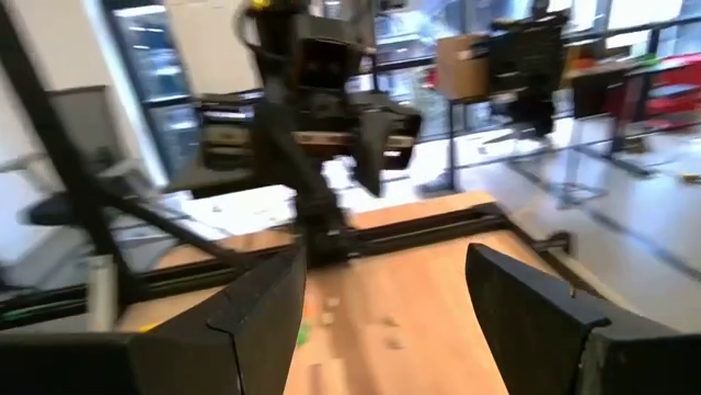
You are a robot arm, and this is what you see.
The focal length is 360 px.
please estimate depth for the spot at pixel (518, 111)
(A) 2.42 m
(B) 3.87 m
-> A
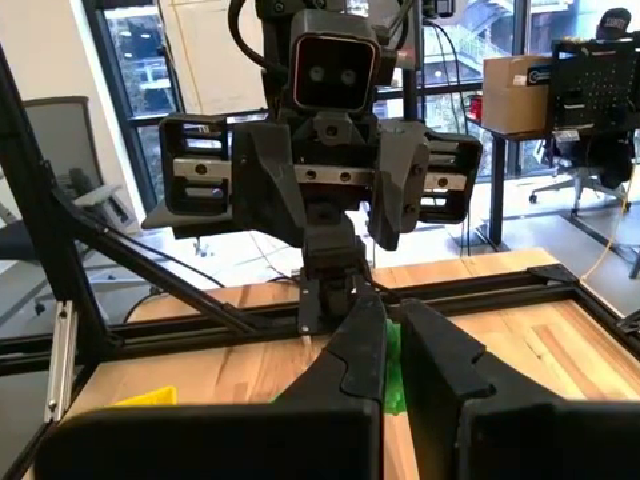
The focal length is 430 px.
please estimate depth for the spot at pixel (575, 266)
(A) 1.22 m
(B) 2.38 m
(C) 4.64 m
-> B
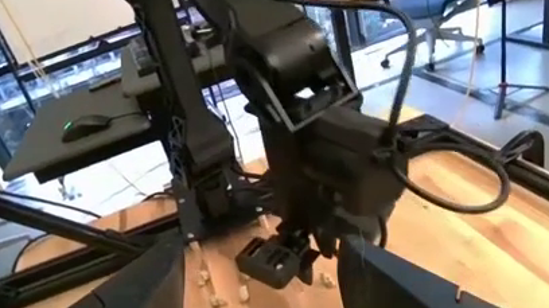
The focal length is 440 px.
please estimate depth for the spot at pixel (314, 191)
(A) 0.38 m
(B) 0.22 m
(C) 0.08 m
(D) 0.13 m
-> A
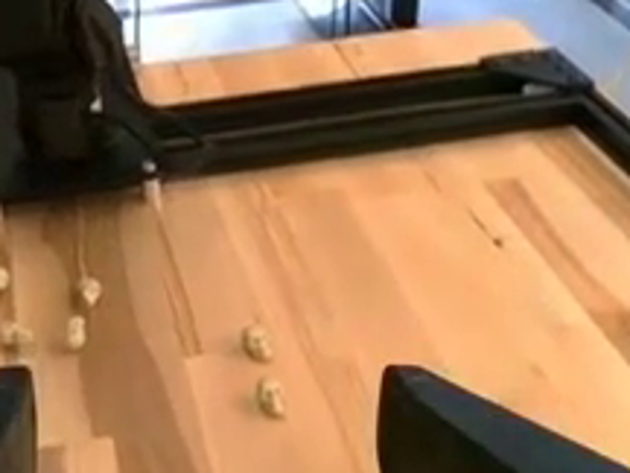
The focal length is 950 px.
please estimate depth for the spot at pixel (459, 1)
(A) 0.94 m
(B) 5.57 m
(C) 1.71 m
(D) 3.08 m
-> D
